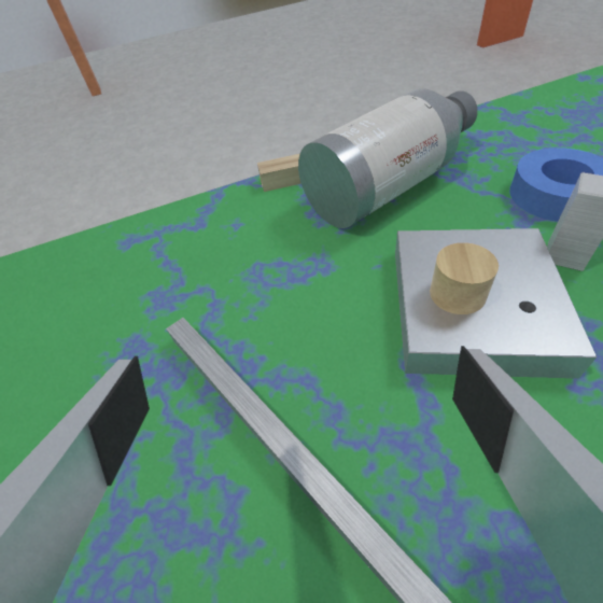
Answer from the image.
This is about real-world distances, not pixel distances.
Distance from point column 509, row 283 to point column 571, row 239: 51 millimeters
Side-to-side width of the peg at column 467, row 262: 28 millimeters
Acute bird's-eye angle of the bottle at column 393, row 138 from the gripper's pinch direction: 38 degrees
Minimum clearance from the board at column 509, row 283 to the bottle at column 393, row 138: 26 millimeters
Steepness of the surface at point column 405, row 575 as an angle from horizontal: 0 degrees
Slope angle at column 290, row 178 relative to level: 90 degrees
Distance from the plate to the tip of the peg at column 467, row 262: 23 millimeters
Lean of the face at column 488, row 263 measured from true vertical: 90 degrees
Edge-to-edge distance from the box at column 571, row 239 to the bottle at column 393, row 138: 86 millimeters
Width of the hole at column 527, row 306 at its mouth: 8 millimeters
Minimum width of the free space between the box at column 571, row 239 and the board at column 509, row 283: 6 millimeters
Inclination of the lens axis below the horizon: 49 degrees
